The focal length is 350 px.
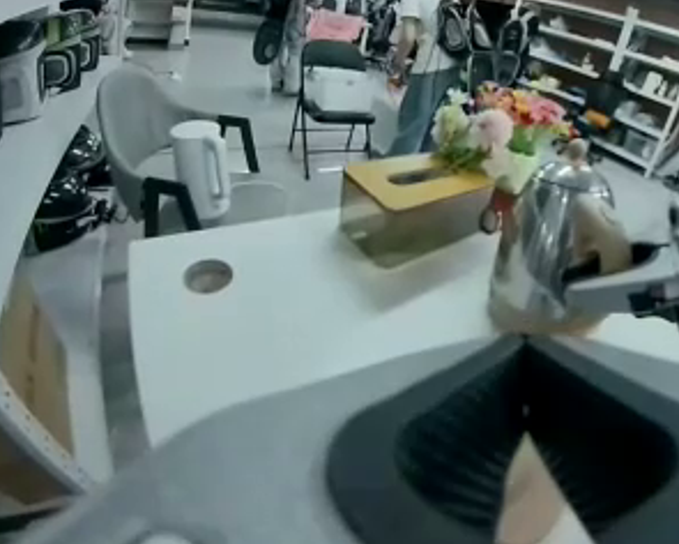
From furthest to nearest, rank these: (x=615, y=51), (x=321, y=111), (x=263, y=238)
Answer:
1. (x=615, y=51)
2. (x=321, y=111)
3. (x=263, y=238)

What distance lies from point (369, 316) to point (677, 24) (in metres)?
5.040

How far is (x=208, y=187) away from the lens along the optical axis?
1010 mm

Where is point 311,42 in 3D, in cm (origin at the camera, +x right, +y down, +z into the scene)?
(-28.8, -140.1, 203.0)

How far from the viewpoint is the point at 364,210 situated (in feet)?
1.530

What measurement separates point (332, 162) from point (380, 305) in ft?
7.382

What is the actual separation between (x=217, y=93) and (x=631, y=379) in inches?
150.38

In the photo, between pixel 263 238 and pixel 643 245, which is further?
pixel 263 238

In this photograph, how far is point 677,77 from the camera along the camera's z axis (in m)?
2.232

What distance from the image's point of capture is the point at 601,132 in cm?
302.9

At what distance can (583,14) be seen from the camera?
116.10 inches

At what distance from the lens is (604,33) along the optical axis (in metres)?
2.854

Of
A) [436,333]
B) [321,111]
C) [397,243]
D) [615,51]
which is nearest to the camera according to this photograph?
[436,333]

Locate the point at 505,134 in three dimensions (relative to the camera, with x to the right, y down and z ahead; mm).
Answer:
(243, -207, 465)

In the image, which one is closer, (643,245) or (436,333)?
(643,245)

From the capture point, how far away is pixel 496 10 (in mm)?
3734

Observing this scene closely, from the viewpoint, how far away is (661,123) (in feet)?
8.545

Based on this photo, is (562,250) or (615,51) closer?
(562,250)

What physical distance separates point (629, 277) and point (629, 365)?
0.677ft

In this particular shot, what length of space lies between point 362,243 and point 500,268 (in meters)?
0.198

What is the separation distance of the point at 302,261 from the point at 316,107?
183.0 centimetres

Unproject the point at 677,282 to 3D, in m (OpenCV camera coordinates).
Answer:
(0.242, 0.027, 0.182)

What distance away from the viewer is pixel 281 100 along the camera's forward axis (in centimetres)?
337.1
